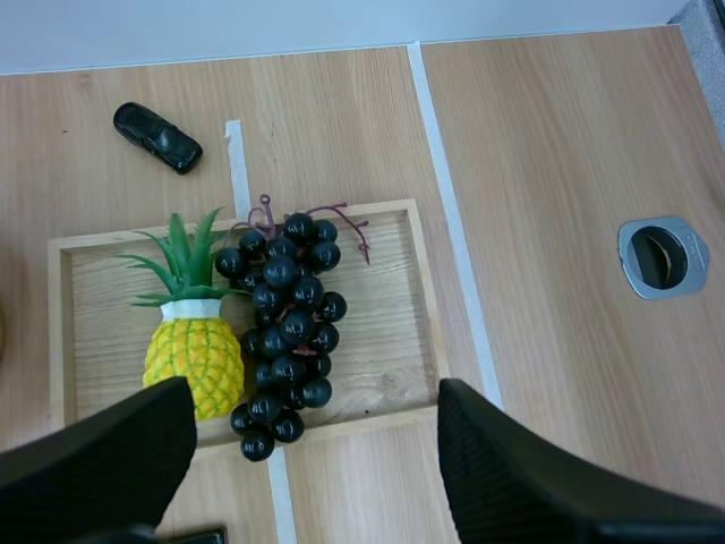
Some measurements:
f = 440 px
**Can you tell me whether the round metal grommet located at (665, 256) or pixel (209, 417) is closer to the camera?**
Pixel (209, 417) is the nearer one.

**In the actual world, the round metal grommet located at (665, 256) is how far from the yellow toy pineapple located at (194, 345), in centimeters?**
They're about 38.2 centimeters apart.

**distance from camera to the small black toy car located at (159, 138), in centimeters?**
Close to 32.7 centimeters.

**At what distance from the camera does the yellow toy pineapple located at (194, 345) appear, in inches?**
That's 10.1 inches.

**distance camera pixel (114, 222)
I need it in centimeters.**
Roughly 33.1 centimeters from the viewpoint.

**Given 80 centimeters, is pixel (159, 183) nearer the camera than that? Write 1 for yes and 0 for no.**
1

